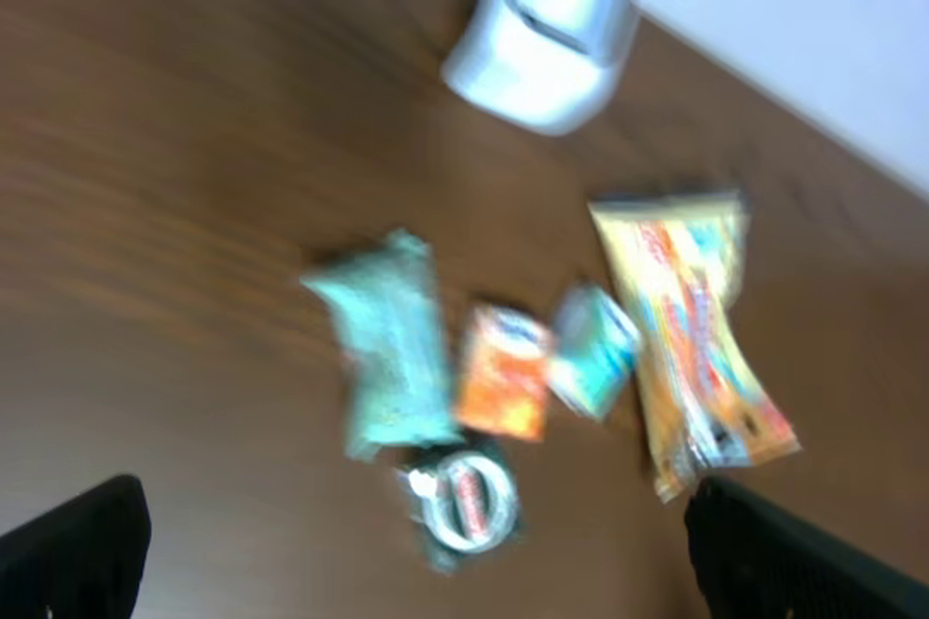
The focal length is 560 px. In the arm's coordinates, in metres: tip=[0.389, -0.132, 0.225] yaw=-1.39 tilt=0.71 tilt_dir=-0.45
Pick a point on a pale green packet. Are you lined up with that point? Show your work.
Pale green packet: at (377, 289)
Spot straight below the gripper: (217, 408)
Offset right in the picture: about 0.077 m
Offset up in the picture: about 0.066 m
Picture right, in the arm's axes = (cos(yaw), sin(yaw)) = (cos(-1.39), sin(-1.39)) = (0.180, -0.984)
Picture up, in the arm's axes = (-sin(yaw), cos(yaw)) = (0.984, 0.180)
Move = offset right * picture right + offset up * picture up = 0.077 * (0.180, -0.984) + 0.066 * (0.984, 0.180) = (0.079, -0.064) m
Goal = tip + move = (0.389, -0.132) + (0.079, -0.064) = (0.468, -0.196) m
Distance to move = sqrt(0.079^2 + (-0.064)^2) = 0.102 m
Lined up (within 0.02 m)? 0.102 >= 0.02, so no
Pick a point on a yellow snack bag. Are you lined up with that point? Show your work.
Yellow snack bag: at (716, 427)
Spot straight below the gripper: (217, 408)
Offset right in the picture: about 0.328 m
Offset up in the picture: about -0.017 m
Picture right, in the arm's axes = (cos(yaw), sin(yaw)) = (cos(-1.39), sin(-1.39)) = (0.180, -0.984)
Picture up, in the arm's axes = (-sin(yaw), cos(yaw)) = (0.984, 0.180)
Move = offset right * picture right + offset up * picture up = 0.328 * (0.180, -0.984) + (-0.017) * (0.984, 0.180) = (0.042, -0.326) m
Goal = tip + move = (0.389, -0.132) + (0.042, -0.326) = (0.431, -0.458) m
Distance to move = sqrt(0.042^2 + (-0.326)^2) = 0.329 m
Lined up (within 0.02 m)? 0.329 >= 0.02, so no
